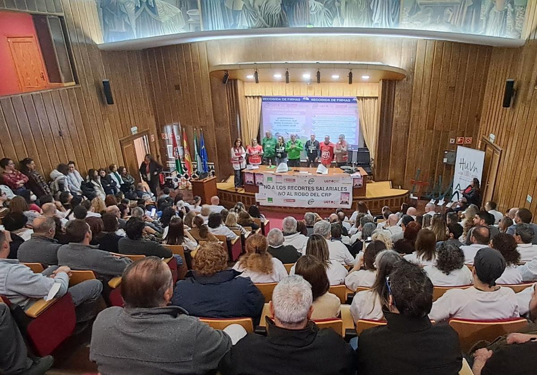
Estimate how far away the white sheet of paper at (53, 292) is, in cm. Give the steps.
Edge pixels: (59, 283), (46, 301)
Physical span ≈ 15.5 cm
Span in pixels = √((59 - 46)² + (301 - 283)²) = 22 px
Focal length ≈ 350 px
Depth = focal length × physical span / span in pixels = 350 × 15.5 / 22 = 246.6 cm
